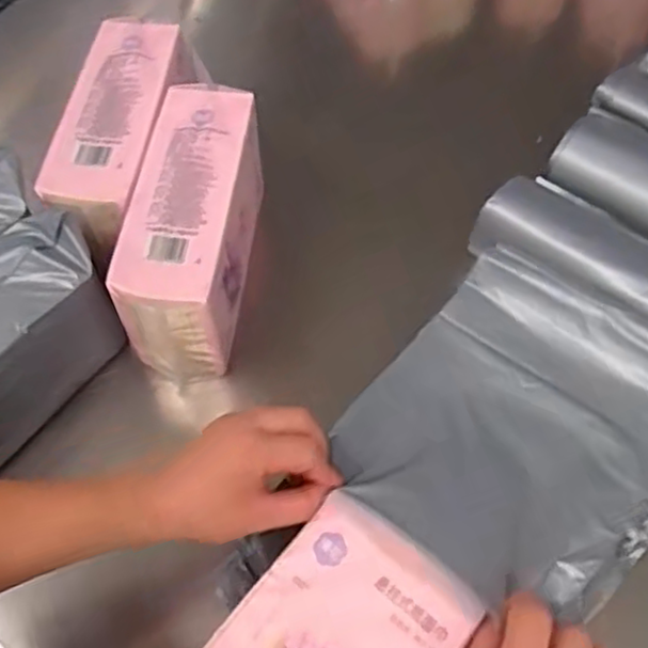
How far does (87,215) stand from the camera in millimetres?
660

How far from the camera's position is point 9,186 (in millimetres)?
638

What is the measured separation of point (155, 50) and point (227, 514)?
0.47m

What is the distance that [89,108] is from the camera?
0.71 m

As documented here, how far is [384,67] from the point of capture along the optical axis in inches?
41.06

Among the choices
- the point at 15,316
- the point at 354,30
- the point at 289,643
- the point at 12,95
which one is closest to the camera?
the point at 289,643

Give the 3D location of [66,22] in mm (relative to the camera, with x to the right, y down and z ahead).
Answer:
(-401, -467, 1168)

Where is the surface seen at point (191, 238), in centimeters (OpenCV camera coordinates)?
(-11.1, -7.1, 62.7)

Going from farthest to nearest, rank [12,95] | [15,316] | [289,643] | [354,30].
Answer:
[12,95]
[354,30]
[15,316]
[289,643]

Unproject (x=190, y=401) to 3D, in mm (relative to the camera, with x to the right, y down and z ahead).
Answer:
(-133, 79, 743)

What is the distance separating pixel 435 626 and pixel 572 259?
1.177 feet

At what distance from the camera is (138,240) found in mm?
628

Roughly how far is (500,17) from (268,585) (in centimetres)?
88.5

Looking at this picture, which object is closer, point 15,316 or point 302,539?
point 302,539

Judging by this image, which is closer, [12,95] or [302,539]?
[302,539]

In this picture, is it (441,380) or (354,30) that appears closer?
(441,380)

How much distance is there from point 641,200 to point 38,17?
918 mm

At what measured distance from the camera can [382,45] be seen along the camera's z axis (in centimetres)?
103.7

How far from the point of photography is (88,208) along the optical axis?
0.66m

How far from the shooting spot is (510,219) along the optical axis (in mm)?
701

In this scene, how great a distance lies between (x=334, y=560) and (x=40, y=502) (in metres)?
0.20

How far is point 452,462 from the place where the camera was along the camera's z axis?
0.56m

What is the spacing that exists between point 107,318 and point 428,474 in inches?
11.93
